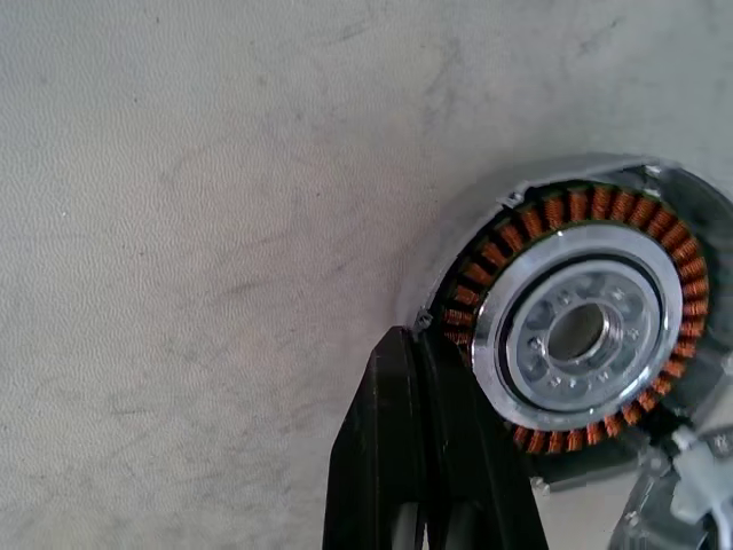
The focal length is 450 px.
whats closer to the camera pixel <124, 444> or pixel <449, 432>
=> pixel <449, 432>
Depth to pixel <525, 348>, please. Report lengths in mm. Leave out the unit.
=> 103
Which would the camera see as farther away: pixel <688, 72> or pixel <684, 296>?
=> pixel <688, 72>
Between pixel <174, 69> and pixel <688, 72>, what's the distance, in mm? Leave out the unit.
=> 136
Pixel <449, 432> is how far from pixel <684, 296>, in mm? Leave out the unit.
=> 75
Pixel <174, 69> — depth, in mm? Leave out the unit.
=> 99
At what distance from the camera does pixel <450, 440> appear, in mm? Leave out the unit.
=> 64
